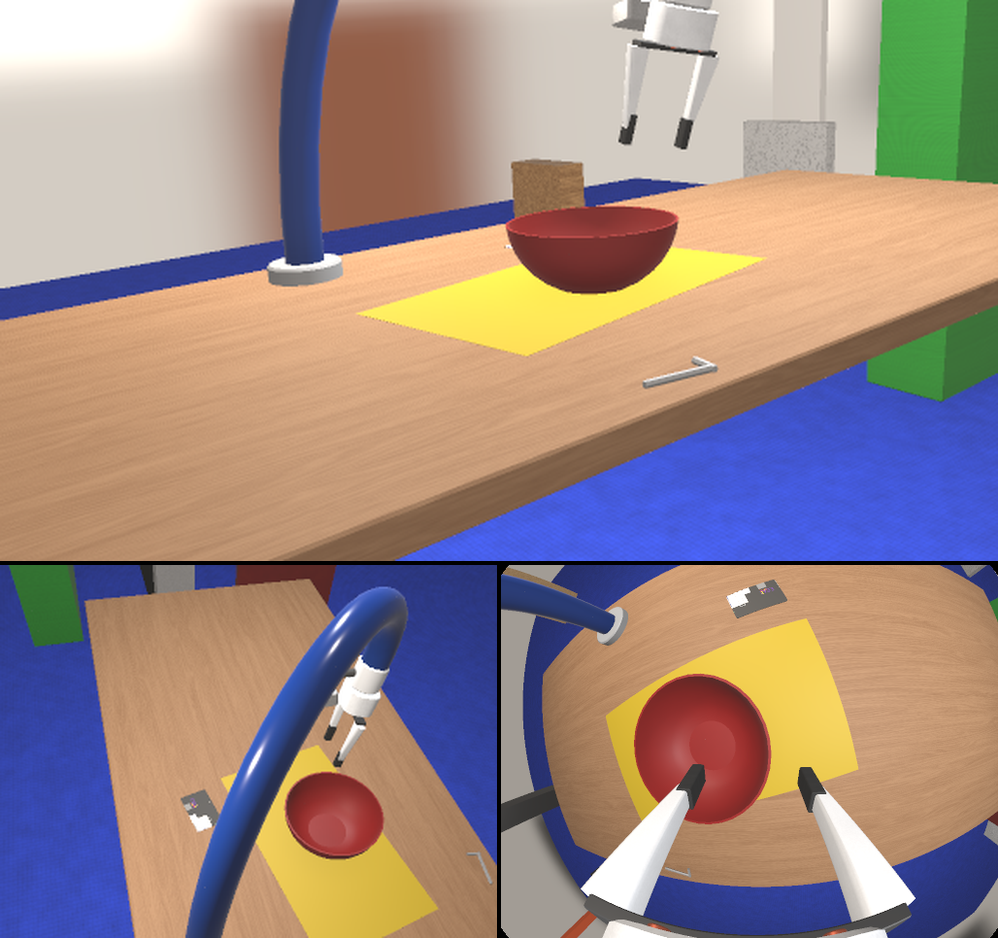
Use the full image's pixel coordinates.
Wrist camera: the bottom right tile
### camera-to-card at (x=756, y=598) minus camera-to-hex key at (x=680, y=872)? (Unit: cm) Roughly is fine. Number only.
-11

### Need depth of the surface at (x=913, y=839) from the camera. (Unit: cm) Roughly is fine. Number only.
24

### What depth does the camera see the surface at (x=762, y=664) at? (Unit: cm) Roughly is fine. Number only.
25

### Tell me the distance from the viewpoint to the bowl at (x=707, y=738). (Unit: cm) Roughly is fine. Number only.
28

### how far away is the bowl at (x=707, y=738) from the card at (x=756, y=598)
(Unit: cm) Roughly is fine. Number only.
24

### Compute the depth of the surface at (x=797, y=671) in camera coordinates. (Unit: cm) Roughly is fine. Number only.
24

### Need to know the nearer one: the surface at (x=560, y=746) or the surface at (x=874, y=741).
surface at (x=874, y=741)

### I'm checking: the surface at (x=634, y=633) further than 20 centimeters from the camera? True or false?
True.

